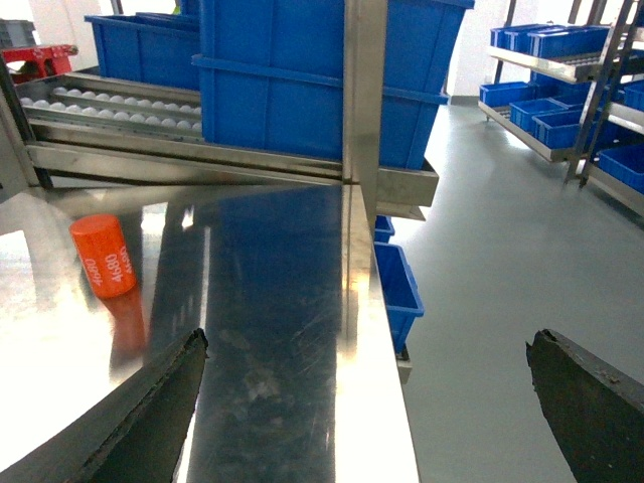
Which one's further back, the capacitor at x=104, y=255 or point x=174, y=28? -> Point x=174, y=28.
Check: point x=64, y=145 nearer than 34 cm to camera? -> No.
distance from the capacitor at x=104, y=255 to point x=288, y=165 (centimetres)? -> Roughly 43.1 cm.
What depth does the camera see point x=315, y=55 at (centimetres)? -> Roughly 73.0 cm.
Which is closer: point x=288, y=165, point x=100, y=439? -> Point x=100, y=439.
